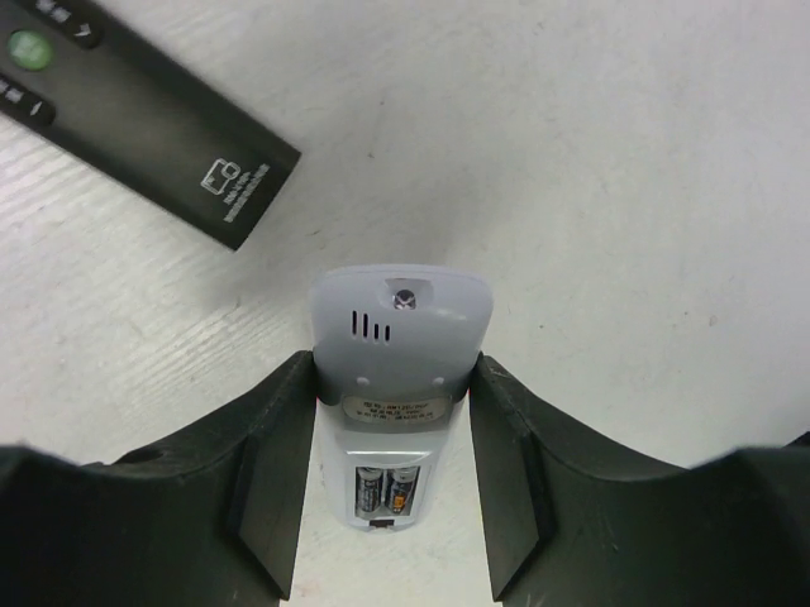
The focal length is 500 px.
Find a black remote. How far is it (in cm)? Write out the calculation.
Position in the image: (148, 120)
Edge pixels: (97, 168), (165, 54)
Apparent size = √((165 − 97)² + (168 − 54)²) = 133 px
Physical size ≈ 3.8 cm
Depth = focal length × physical size ÷ apparent size = 500 × 3.8 ÷ 133 = 14.3 cm
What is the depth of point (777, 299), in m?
0.264
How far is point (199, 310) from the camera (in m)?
0.177
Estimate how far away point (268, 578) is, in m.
0.091
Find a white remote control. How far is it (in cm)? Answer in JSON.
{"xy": [400, 316], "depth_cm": 12.0}
